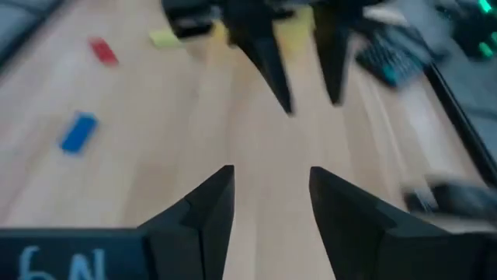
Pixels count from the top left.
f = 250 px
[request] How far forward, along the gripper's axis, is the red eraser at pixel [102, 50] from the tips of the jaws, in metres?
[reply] 0.281 meters
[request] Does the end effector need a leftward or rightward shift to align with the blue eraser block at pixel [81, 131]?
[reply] Left
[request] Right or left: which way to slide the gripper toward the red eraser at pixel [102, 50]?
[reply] Left
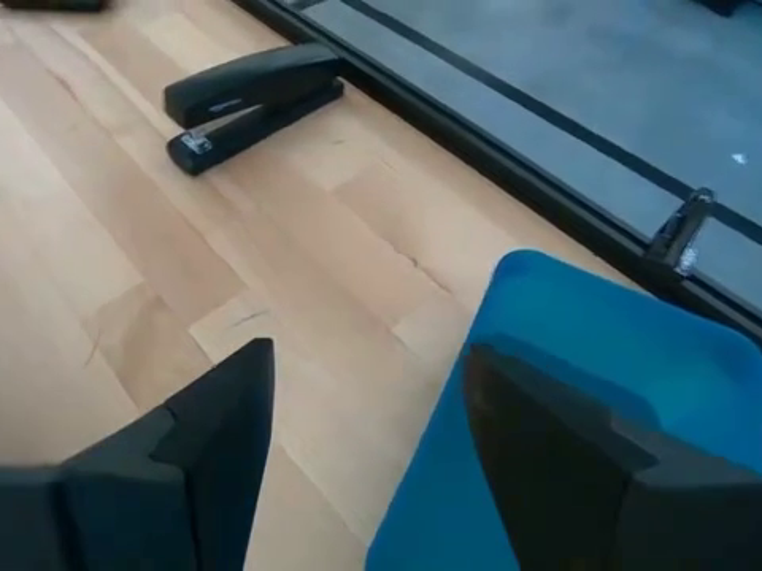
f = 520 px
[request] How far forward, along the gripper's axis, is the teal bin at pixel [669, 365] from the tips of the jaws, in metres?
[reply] 0.140 meters
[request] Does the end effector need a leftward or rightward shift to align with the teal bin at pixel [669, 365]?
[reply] Right
